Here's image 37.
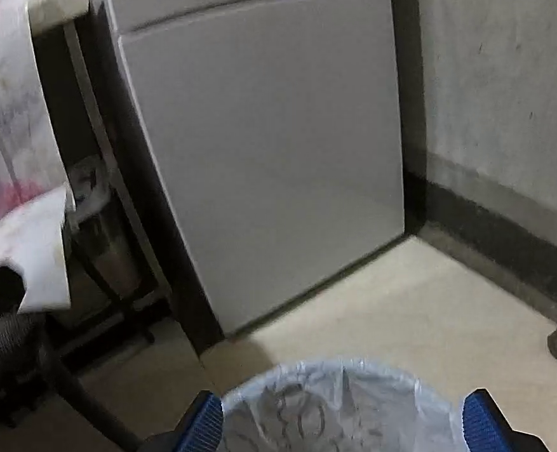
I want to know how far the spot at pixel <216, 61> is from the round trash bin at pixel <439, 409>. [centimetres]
~54.1 cm
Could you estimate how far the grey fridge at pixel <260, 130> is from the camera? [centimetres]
~64.2 cm
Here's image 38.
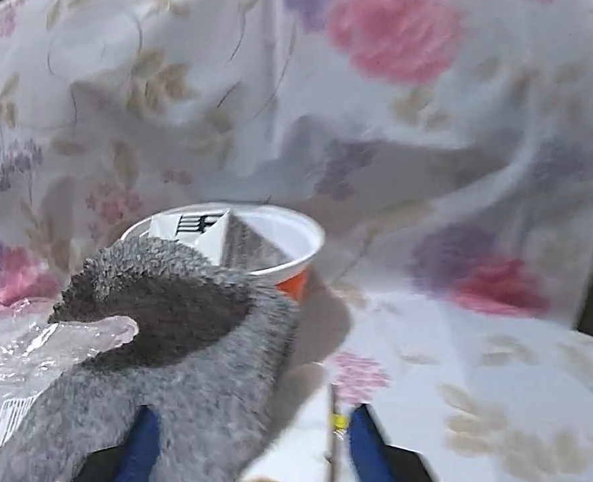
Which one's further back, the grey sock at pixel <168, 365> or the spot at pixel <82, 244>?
The spot at pixel <82, 244>
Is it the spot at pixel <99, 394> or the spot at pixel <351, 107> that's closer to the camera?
The spot at pixel <99, 394>
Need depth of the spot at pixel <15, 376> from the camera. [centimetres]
~25.7 cm
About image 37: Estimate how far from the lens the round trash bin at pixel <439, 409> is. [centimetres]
~29.0 cm
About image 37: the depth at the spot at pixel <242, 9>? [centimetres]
~54.0 cm
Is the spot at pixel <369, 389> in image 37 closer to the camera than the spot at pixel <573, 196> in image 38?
No
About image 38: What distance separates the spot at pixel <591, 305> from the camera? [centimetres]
~41.8 cm
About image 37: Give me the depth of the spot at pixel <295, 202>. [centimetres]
~73.7 cm
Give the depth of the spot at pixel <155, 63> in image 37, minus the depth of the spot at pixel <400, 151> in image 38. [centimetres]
19.5 cm
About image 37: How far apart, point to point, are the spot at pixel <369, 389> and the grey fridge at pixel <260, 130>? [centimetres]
~44.7 cm
